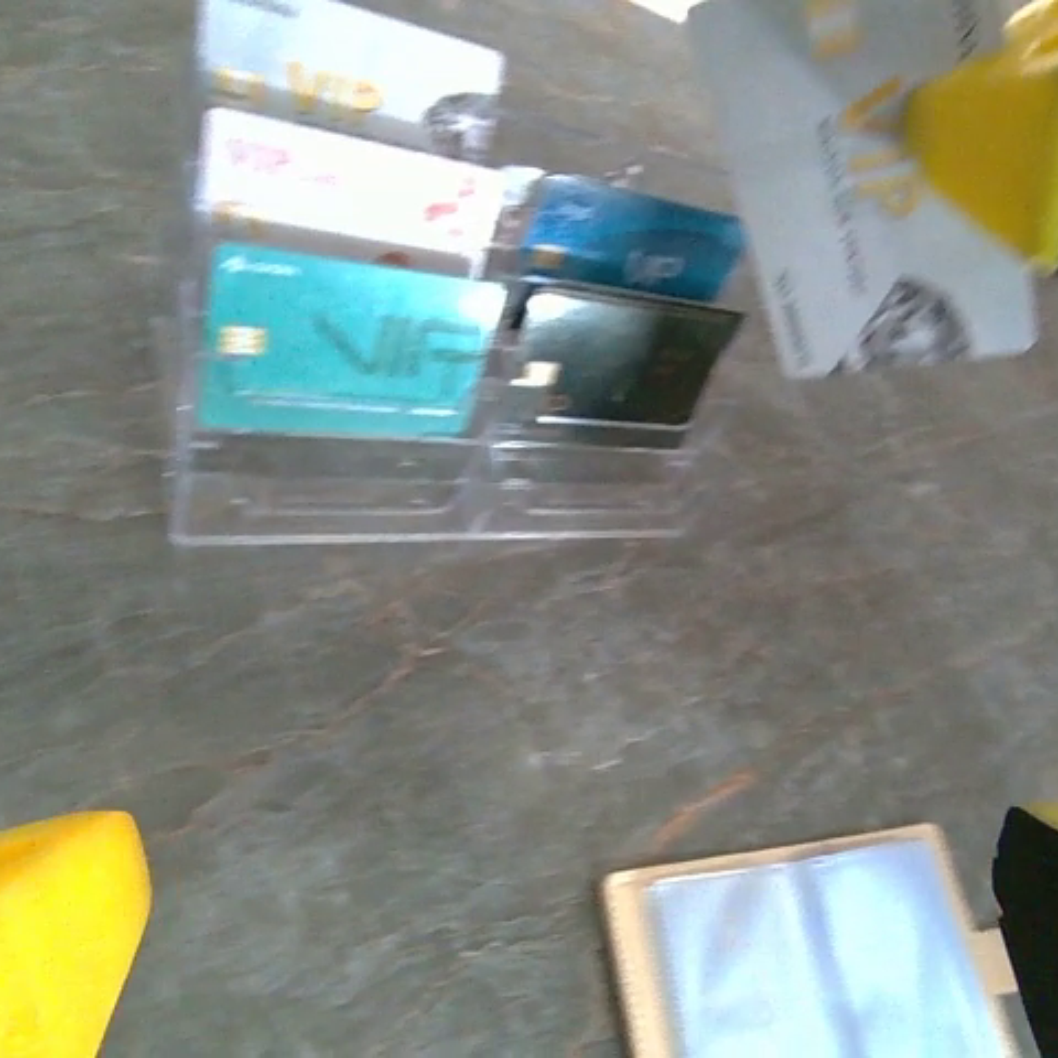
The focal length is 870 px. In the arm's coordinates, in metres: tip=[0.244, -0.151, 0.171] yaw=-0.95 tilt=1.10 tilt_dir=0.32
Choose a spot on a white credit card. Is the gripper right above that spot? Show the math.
White credit card: pixel (375, 199)
Spot straight below the gripper: (245, 981)
Gap right in the image ≈ -0.016 m (as if seen from straight overhead; perspective puts the point's pixel right of the landing spot)
Gap up in the image ≈ 0.194 m
Image right, in the arm's axes = (cos(yaw), sin(yaw)) = (cos(-0.95), sin(-0.95)) = (0.582, -0.813)
Image up, in the arm's axes = (-sin(yaw), cos(yaw)) = (0.813, 0.582)
Move = gap right × image right + gap up × image up = -0.016 × (0.582, -0.813) + 0.194 × (0.813, 0.582) = (0.148, 0.126) m
New position = tip + move = (0.244, -0.151) + (0.148, 0.126) = (0.392, -0.025) m
Length of the move = √(0.148² + 0.126²) = 0.194 m
Lined up (within 0.02 m)? 0.194 ≥ 0.02, so no
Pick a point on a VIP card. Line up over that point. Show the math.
VIP card: pixel (316, 342)
Spot straight below the gripper: (245, 981)
Gap right in the image ≈ -0.020 m (as if seen from straight overhead; perspective puts the point's pixel right of the landing spot)
Gap up in the image ≈ 0.162 m
Image right, in the arm's axes = (cos(yaw), sin(yaw)) = (cos(-0.95), sin(-0.95)) = (0.582, -0.813)
Image up, in the arm's axes = (-sin(yaw), cos(yaw)) = (0.813, 0.582)
Move = gap right × image right + gap up × image up = -0.020 × (0.582, -0.813) + 0.162 × (0.813, 0.582) = (0.120, 0.111) m
New position = tip + move = (0.244, -0.151) + (0.120, 0.111) = (0.364, -0.040) m
Length of the move = √(0.120² + 0.111²) = 0.163 m
Lined up before the move (within 0.02 m)? 0.163 ≥ 0.02, so no
